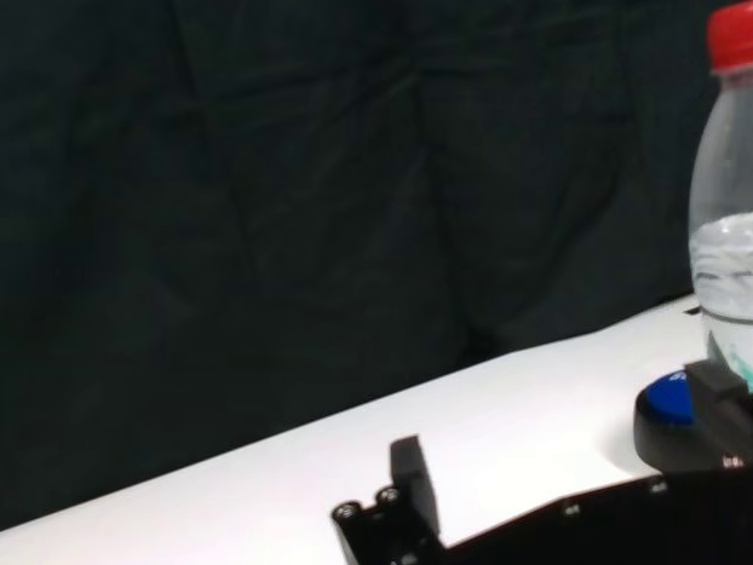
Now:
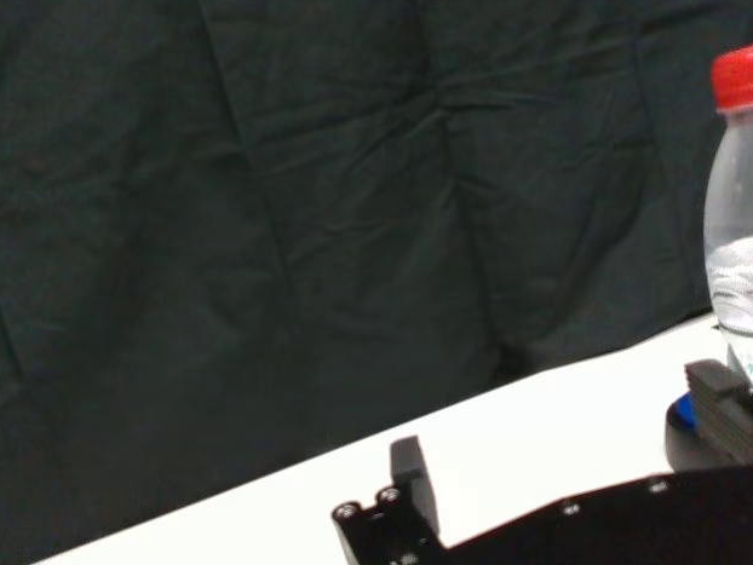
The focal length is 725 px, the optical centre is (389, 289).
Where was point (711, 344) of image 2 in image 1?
[683, 329]
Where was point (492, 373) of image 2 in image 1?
[459, 353]
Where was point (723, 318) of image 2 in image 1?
[705, 302]
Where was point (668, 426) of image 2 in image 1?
[638, 414]
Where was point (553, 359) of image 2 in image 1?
[523, 341]
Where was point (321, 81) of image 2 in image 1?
[288, 37]
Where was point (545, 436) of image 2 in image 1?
[511, 419]
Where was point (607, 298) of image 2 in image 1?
[580, 279]
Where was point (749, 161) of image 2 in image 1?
[744, 130]
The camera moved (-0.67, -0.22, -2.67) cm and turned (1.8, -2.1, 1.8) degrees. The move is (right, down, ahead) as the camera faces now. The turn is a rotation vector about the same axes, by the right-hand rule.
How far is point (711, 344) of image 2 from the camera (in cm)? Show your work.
Match in image 1: (683, 329)
Lens distortion: small
With the camera's turn undone = (683, 329) rotated by (-1.8, 2.1, -1.8) degrees = (717, 343)
Shift in x = 717 − 711 = 6 px, too small to triangulate
Depth ≈ 61.2 cm
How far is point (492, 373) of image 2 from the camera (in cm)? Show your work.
Match in image 1: (459, 353)
Lens distortion: small
With the camera's turn undone = (459, 353) rotated by (-1.8, 2.1, -1.8) degrees = (489, 374)
Shift in x = 489 − 492 = -3 px, too small to triangulate
Depth ≈ 66.5 cm
